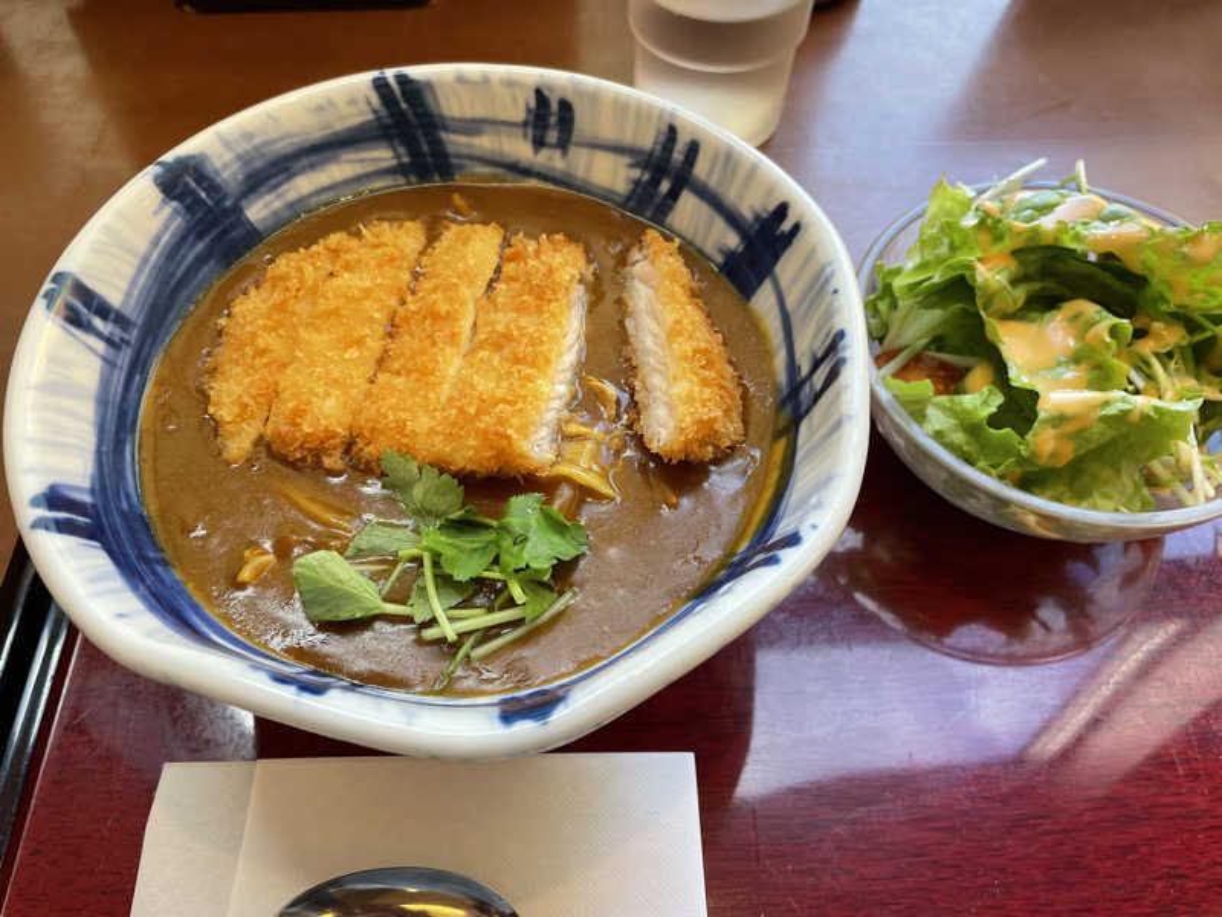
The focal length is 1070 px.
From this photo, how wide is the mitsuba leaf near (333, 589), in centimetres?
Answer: 1.6 cm.
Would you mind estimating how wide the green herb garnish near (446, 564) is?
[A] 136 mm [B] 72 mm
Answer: B
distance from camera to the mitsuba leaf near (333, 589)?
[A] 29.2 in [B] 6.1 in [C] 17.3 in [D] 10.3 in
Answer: D
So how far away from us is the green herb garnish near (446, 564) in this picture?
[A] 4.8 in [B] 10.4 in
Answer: B
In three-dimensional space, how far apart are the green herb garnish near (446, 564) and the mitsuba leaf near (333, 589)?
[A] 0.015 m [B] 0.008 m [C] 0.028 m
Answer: C
